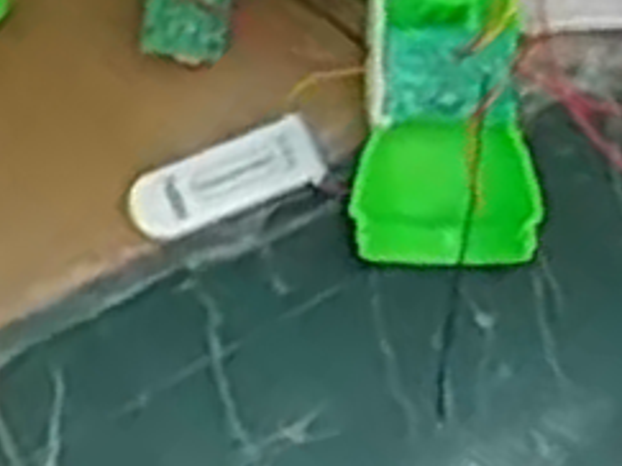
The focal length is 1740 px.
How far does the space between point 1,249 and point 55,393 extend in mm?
45

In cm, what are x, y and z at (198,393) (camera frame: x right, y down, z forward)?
(-3.2, 4.5, 49.6)

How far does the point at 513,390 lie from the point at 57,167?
0.147m

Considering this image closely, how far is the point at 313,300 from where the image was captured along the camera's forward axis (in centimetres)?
50.6

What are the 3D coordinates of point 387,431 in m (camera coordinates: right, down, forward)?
(0.021, 0.056, 0.496)

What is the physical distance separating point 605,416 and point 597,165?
7.4cm

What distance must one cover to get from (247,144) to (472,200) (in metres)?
0.067

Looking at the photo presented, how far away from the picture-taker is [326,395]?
498mm

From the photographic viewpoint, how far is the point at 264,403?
49.6 cm

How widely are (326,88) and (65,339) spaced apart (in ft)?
0.351

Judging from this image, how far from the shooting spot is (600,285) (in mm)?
511

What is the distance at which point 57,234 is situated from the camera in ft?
1.666

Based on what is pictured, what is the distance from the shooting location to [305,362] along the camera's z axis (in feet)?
1.640

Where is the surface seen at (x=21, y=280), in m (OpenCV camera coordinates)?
(-0.084, 0.014, 0.503)

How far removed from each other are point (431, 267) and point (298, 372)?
0.049 meters

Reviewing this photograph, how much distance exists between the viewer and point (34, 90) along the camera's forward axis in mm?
510

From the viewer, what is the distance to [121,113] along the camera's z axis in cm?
51.5

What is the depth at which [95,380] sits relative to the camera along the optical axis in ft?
1.627
